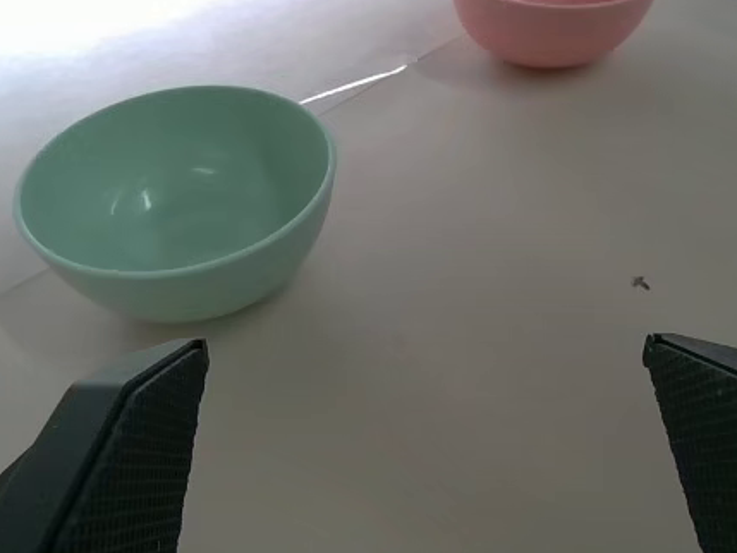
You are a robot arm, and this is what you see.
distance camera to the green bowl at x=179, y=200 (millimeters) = 321
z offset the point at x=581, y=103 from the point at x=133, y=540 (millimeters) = 320
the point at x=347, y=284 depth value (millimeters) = 296
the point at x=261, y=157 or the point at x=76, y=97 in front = point at x=261, y=157
